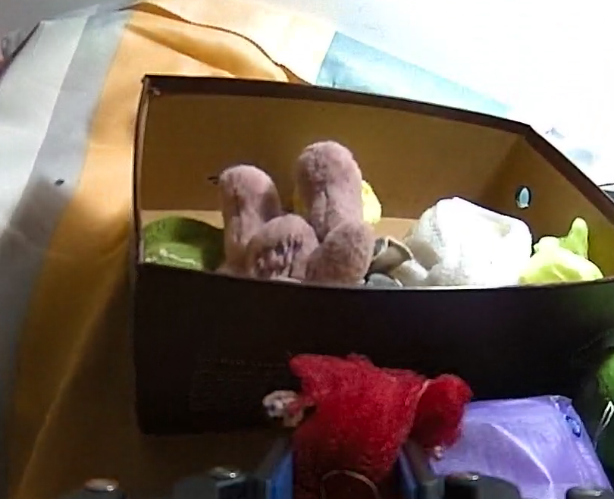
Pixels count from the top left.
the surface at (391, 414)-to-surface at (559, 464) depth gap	4 inches
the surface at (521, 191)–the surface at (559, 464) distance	12 inches
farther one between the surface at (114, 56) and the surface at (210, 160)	The surface at (114, 56)
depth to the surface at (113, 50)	19 inches
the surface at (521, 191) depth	19 inches
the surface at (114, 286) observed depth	14 inches
